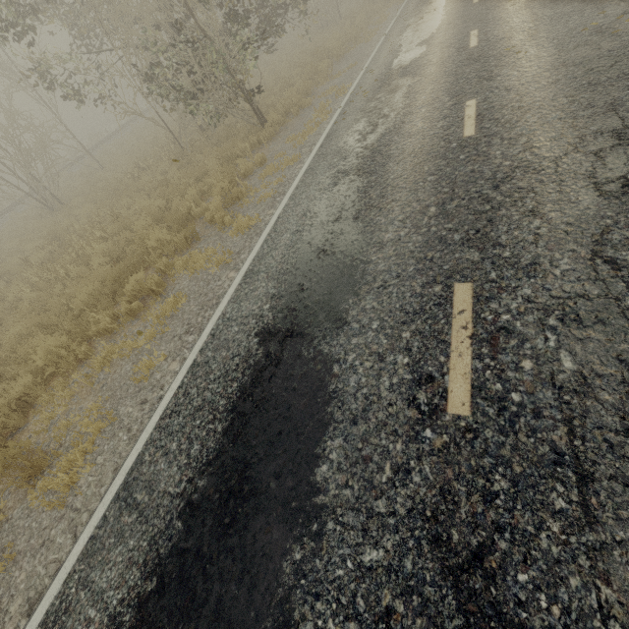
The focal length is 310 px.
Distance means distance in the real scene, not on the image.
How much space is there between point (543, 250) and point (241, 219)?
5647 mm

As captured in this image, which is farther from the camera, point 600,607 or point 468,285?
point 468,285

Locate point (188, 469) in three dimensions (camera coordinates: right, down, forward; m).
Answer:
(-1.35, 1.65, 3.36)

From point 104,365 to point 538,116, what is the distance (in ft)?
27.6

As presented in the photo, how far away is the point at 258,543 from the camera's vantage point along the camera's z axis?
8.46 ft

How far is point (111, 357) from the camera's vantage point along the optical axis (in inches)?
228

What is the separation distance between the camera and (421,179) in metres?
5.10

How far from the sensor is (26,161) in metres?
15.9

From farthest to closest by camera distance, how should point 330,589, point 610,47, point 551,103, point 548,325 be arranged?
point 610,47 > point 551,103 > point 548,325 > point 330,589

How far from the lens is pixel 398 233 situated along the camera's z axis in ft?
14.6

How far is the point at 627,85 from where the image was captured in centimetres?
462

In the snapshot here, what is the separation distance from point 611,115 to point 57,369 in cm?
1028

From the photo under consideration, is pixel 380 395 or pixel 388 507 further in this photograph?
pixel 380 395

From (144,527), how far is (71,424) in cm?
288

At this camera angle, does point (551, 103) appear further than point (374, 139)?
No

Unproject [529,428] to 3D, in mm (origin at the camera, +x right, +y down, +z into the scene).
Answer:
(1606, 849, 2352)

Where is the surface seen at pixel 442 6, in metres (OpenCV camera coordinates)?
(5.12, -12.29, 12.55)

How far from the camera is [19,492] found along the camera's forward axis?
14.7 ft

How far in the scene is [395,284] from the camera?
12.6ft

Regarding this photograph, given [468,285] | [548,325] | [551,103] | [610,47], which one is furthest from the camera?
[610,47]

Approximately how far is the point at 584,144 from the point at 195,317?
628 centimetres

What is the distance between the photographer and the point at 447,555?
207 cm

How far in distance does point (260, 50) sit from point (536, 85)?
30.4m
